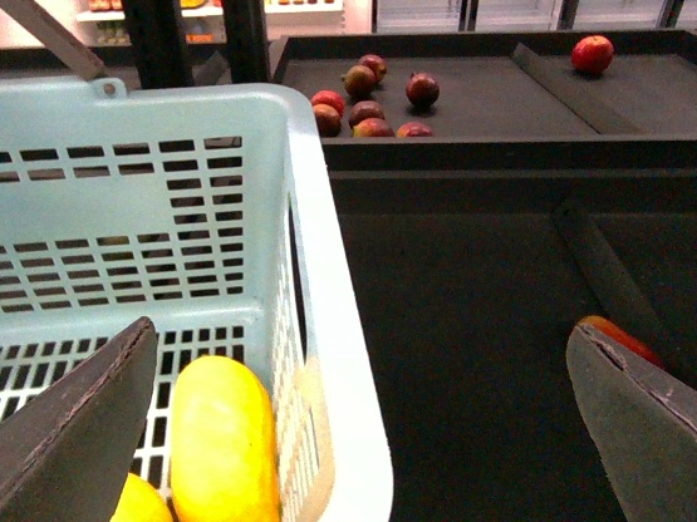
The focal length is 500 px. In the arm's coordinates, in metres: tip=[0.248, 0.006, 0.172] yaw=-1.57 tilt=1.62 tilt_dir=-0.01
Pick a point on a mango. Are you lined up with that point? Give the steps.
Mango: pixel (224, 439)
Going straight down, the gripper lands at: (358, 485)
Error right in the picture ≈ -0.063 m
Error up in the picture ≈ 0.103 m
Picture right, in the arm's axes = (cos(yaw), sin(yaw)) = (cos(-1.57), sin(-1.57)) = (0.001, -1.000)
Picture up, in the arm's axes = (-sin(yaw), cos(yaw)) = (1.000, 0.001)
Move = error right × picture right + error up × picture up = -0.063 × (0.001, -1.000) + 0.103 × (1.000, 0.001) = (0.103, 0.063) m
New position = tip + move = (0.248, 0.006) + (0.103, 0.063) = (0.351, 0.069) m
Length of the move = √(0.103² + 0.063²) = 0.121 m
Lined up (within 0.02 m)? 0.121 ≥ 0.02, so no
